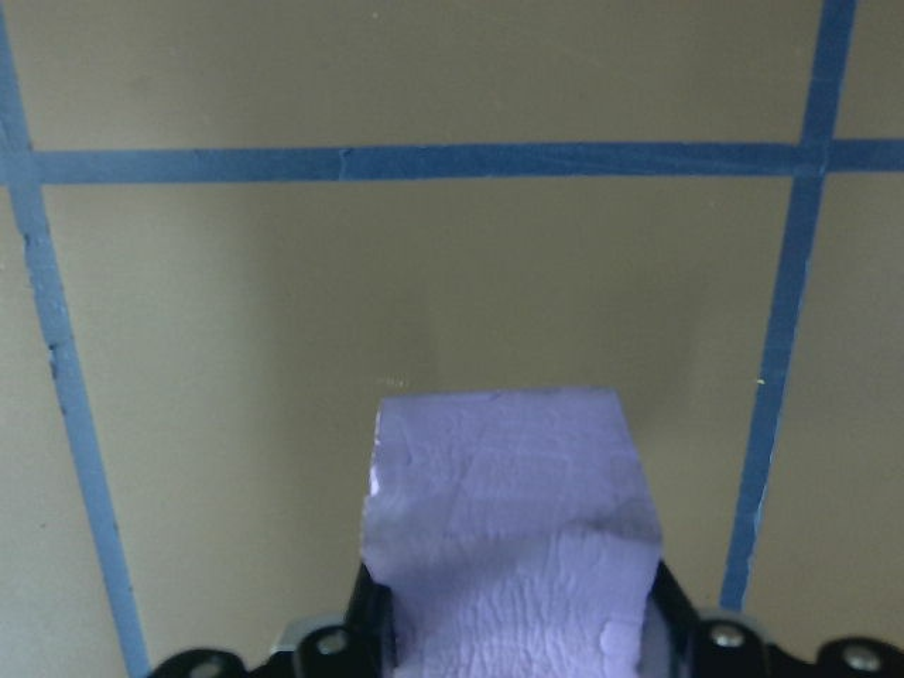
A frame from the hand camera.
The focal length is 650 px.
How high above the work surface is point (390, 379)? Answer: 0.0 cm.
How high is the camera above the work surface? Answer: 20.3 cm.
